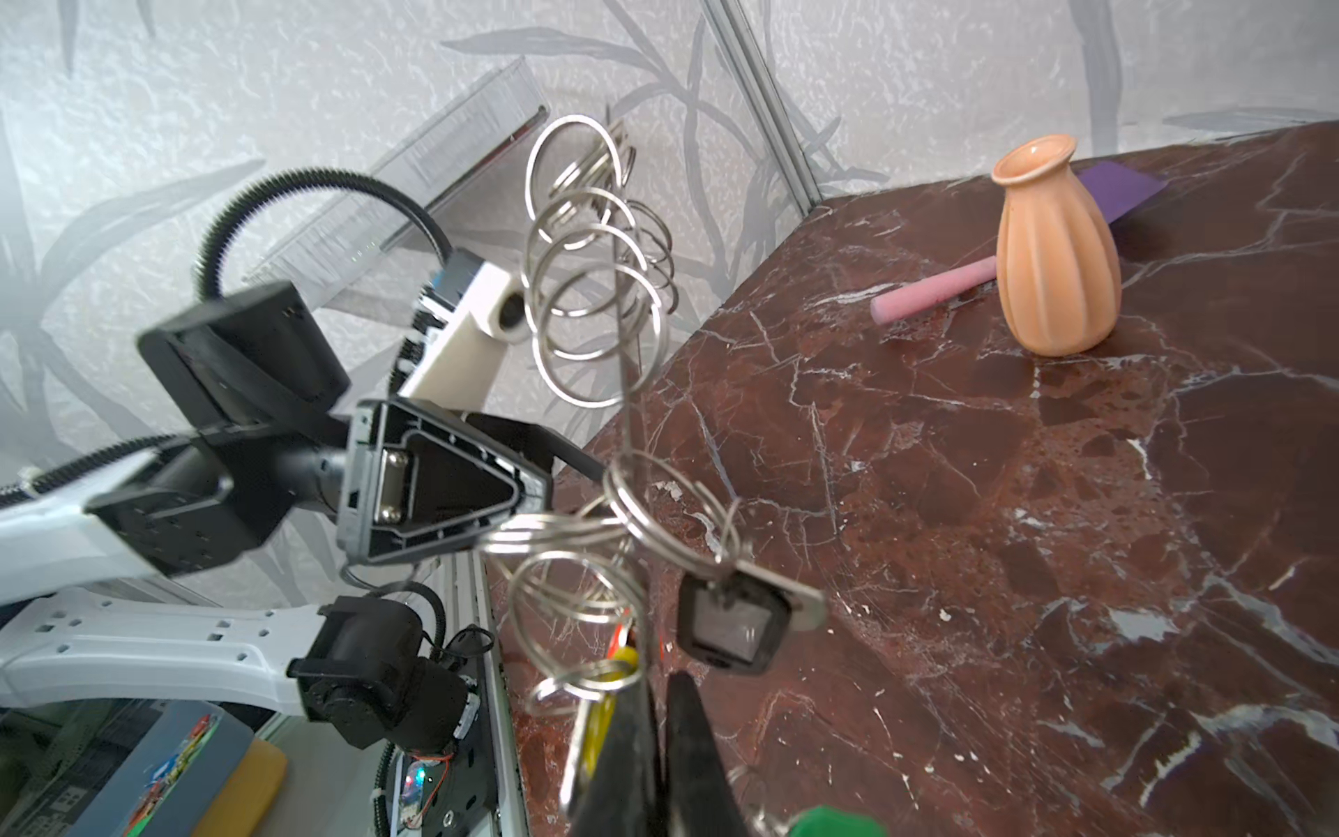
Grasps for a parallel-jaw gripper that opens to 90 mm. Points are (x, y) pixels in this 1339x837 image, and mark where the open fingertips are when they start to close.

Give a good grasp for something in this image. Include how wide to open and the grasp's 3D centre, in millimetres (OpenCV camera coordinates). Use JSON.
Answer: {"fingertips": [[982, 233], [1112, 187]], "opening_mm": 60, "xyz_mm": [232, -117, 279]}

